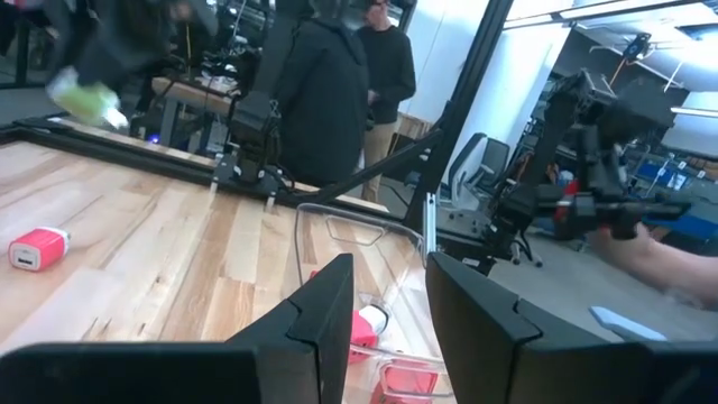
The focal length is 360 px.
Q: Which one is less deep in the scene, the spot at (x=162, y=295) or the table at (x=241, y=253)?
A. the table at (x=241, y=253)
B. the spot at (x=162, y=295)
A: B.
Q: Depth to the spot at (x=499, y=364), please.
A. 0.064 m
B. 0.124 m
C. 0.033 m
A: A.
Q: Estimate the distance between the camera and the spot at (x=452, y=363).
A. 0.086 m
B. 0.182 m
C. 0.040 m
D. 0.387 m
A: A.
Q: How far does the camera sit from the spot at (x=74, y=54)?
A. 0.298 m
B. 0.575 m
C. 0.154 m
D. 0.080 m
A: A.
